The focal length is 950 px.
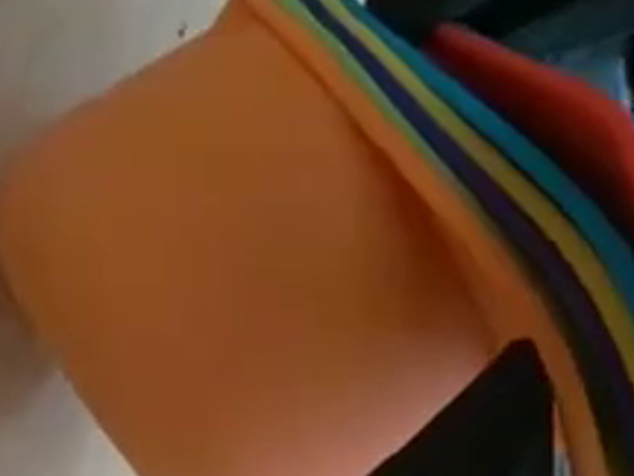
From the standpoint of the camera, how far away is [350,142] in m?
0.122

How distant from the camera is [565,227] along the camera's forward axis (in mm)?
98

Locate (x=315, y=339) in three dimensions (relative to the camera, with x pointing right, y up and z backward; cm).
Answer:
(0.1, -1.3, -12.6)

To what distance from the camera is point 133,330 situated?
13.2 centimetres

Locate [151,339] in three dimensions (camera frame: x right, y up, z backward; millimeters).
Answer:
(-20, -13, -132)

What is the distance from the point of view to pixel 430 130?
0.375ft

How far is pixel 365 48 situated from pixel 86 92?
8.3 cm

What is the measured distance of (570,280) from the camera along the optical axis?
9.5 centimetres

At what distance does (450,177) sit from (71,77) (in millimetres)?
102

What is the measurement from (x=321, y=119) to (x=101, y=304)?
3.8 centimetres

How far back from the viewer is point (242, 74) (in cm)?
13.0

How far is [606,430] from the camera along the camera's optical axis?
90 mm

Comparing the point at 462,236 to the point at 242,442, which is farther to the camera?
the point at 242,442

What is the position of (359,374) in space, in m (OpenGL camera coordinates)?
(0.006, -0.018, -0.127)

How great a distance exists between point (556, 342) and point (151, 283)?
2.24 inches

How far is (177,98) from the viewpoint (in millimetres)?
132

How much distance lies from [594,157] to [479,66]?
2.7 cm

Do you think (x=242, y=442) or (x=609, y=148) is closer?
(x=609, y=148)

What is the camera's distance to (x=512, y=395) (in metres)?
0.086

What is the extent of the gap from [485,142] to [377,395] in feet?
0.126
